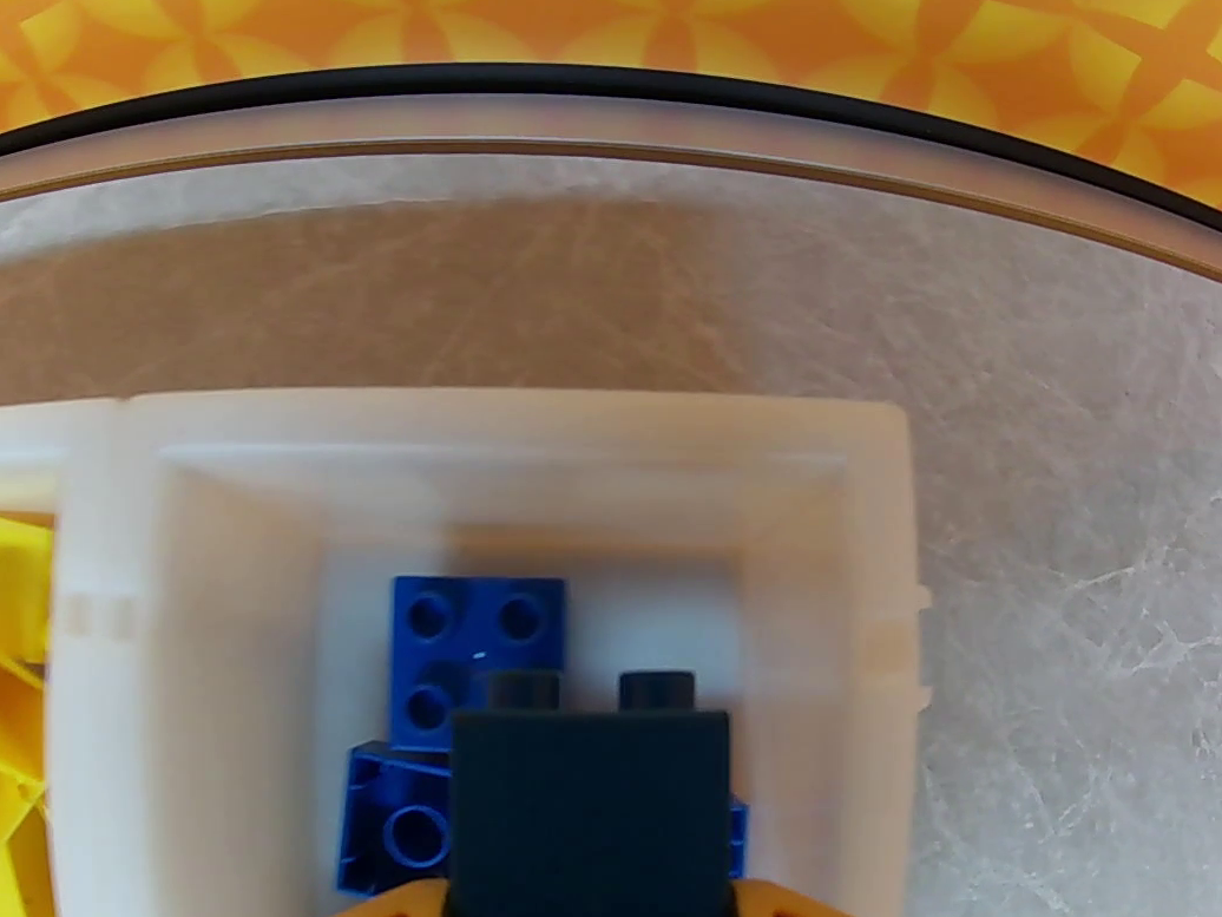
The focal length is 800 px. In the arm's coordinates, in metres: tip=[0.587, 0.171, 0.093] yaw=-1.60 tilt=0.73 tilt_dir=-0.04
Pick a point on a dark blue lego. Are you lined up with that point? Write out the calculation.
Dark blue lego: at (586, 833)
Going straight down, the gripper lands at: (588, 896)
Gap right in the picture: about 0.000 m
Gap up in the picture: about 0.010 m
Picture right, in the arm's axes = (cos(yaw), sin(yaw)) = (cos(-1.60), sin(-1.60)) = (-0.029, -1.000)
Picture up, in the arm's axes = (-sin(yaw), cos(yaw)) = (1.000, -0.029)
Move = gap right * picture right + gap up * picture up = 0.000 * (-0.029, -1.000) + 0.010 * (1.000, -0.029) = (0.010, 0.000) m
Target = tip + move = (0.587, 0.171) + (0.010, 0.000) = (0.597, 0.171) m
Distance to move = sqrt(0.010^2 + 0.000^2) = 0.010 m
Lined up (within 0.02 m)? 0.010 < 0.02, so yes
